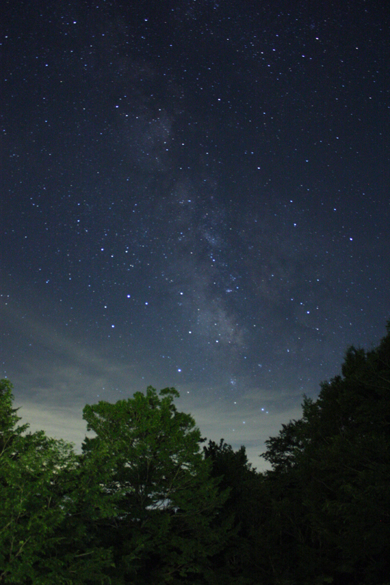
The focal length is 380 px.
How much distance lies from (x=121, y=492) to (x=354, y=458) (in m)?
11.4

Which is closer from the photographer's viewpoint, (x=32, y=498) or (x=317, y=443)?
(x=32, y=498)

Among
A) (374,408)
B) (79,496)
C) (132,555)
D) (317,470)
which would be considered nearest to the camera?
(79,496)

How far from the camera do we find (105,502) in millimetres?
13273

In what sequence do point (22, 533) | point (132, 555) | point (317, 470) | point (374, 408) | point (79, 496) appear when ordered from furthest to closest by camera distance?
point (317, 470), point (374, 408), point (132, 555), point (79, 496), point (22, 533)

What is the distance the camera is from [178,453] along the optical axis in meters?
21.1

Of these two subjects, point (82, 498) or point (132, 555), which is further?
point (132, 555)

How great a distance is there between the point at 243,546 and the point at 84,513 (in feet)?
52.7

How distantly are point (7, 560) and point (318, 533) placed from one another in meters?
17.6

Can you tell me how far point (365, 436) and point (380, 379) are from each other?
301 cm

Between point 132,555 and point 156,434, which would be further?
point 156,434

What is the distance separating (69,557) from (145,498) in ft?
27.2

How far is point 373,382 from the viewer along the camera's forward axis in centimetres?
1875

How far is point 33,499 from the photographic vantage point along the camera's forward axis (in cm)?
1131

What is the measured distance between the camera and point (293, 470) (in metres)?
33.1

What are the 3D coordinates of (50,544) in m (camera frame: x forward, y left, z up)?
(10.88, 4.14, -7.21)

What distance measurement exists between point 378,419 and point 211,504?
9.88 m

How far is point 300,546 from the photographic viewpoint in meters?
23.7

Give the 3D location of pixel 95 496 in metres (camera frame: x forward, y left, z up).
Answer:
(12.73, 3.35, -6.85)

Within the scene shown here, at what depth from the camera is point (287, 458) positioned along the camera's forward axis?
131ft

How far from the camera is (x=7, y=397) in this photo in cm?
1389

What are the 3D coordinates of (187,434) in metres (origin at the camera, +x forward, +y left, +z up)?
(21.72, 0.43, -8.11)

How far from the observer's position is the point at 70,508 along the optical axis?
12.1m
